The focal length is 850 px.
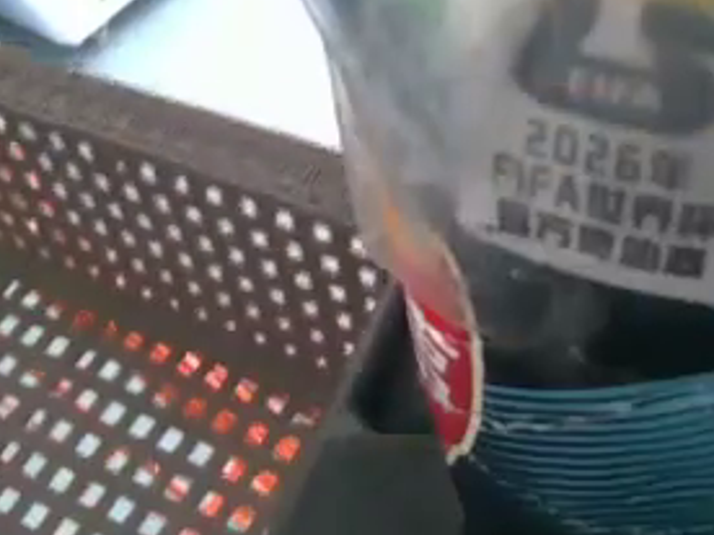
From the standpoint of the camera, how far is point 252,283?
0.237 metres

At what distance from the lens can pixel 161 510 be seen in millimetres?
250

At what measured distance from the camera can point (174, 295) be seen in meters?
0.264

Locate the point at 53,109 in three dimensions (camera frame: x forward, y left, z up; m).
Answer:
(0.238, 0.077, 0.042)

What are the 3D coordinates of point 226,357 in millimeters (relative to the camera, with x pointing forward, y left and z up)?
(268, 38, -27)

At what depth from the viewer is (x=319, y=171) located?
20.9 centimetres

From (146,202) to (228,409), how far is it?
0.214 ft

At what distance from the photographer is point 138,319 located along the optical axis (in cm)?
28.2

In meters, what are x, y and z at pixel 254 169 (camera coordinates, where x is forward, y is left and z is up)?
(0.213, 0.024, 0.024)

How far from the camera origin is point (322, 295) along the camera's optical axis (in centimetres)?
22.5

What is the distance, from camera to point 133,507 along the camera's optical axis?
253mm

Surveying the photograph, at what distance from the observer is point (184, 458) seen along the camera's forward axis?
256 millimetres

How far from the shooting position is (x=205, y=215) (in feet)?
0.748

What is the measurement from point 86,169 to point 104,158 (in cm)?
1.1
